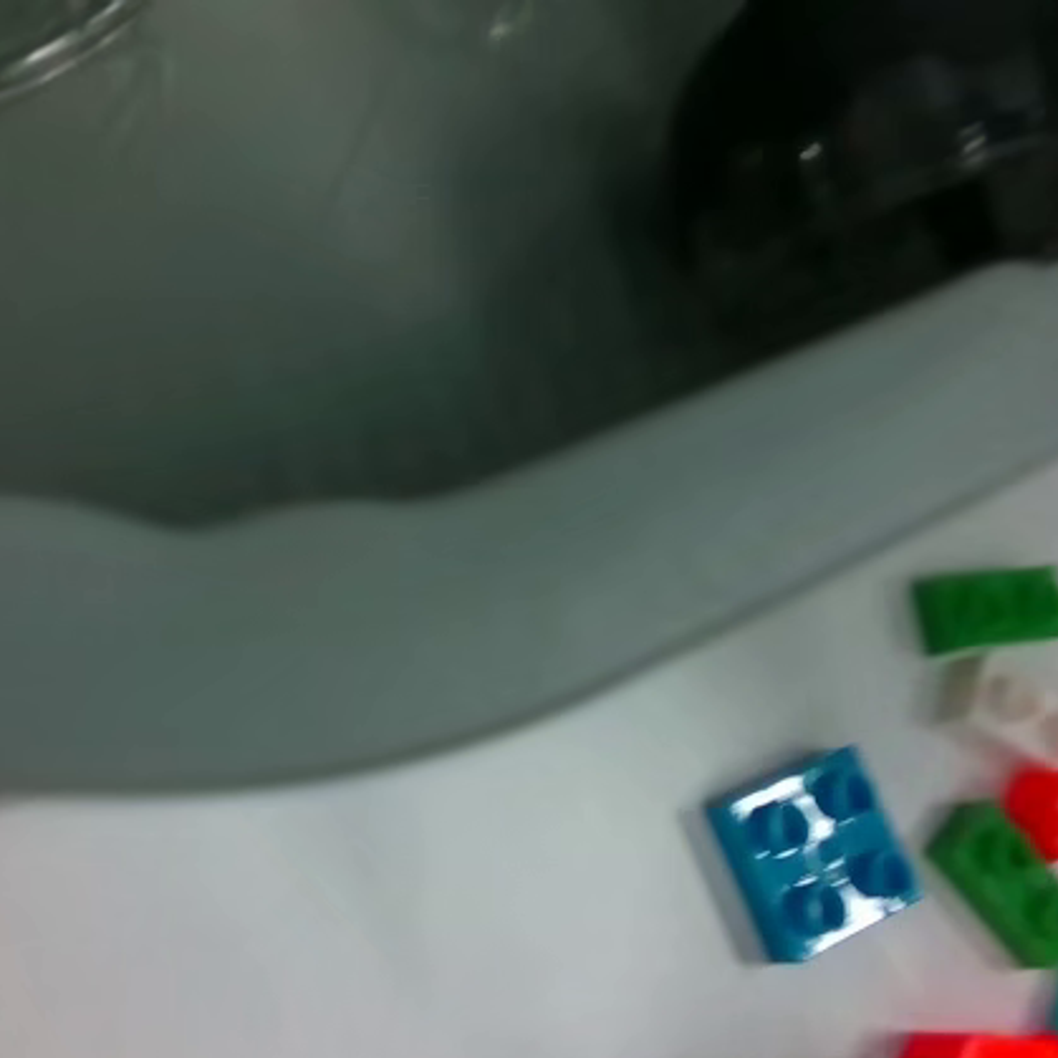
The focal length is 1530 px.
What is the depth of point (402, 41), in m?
0.295
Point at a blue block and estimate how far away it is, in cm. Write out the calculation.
Position in the image: (809, 857)
Edges: (773, 774), (853, 935)
Apparent size = sqrt((853 - 773)^2 + (935 - 774)^2) = 180 px
True size: about 3.1 cm
Distance from the camera = focal length * true size / apparent size = 1530 * 3.1 / 180 = 26.4 cm
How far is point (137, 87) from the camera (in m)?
0.271
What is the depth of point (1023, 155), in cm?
25.5
